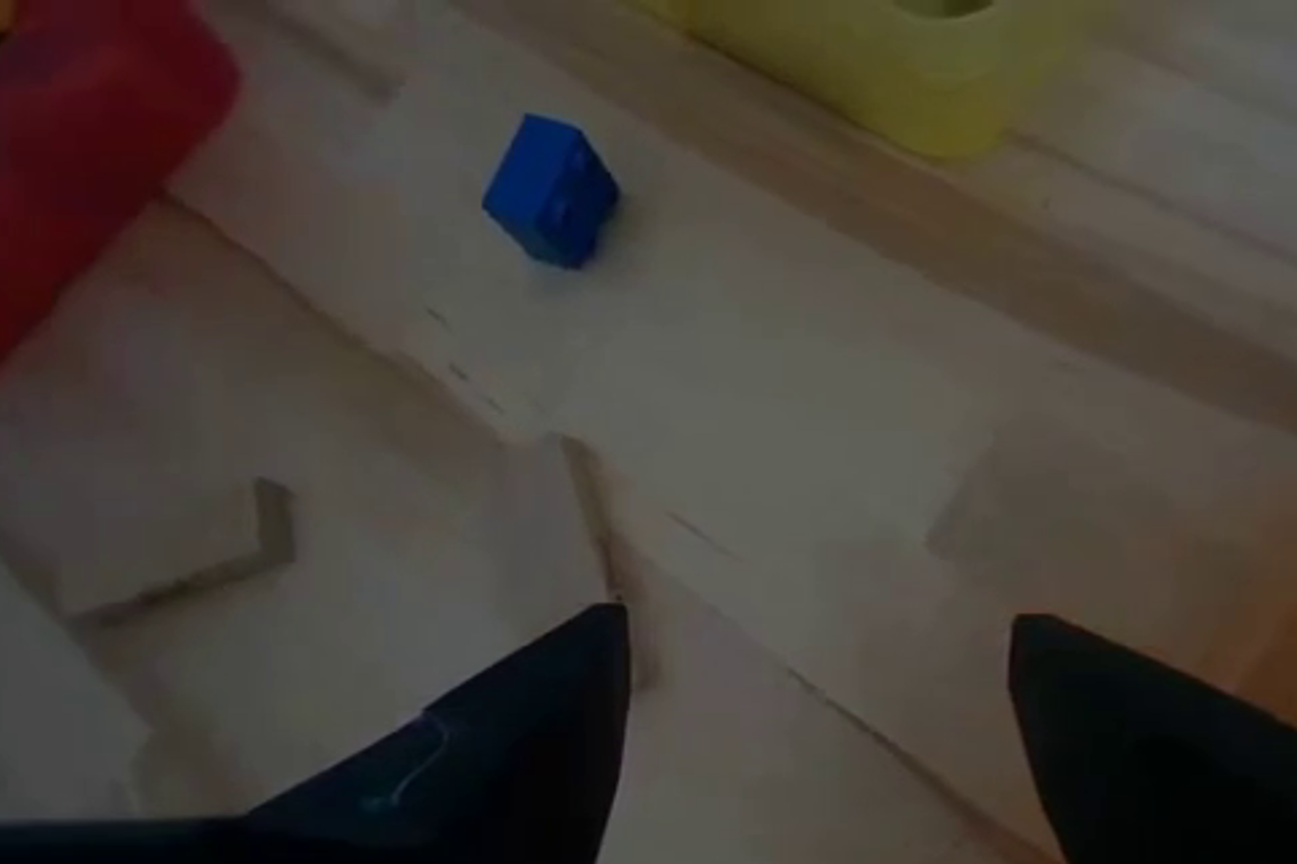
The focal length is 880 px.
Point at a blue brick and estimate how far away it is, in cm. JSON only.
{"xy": [552, 197], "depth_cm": 25.0}
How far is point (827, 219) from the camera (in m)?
0.26
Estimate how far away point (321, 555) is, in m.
0.28
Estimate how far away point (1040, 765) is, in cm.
9.8
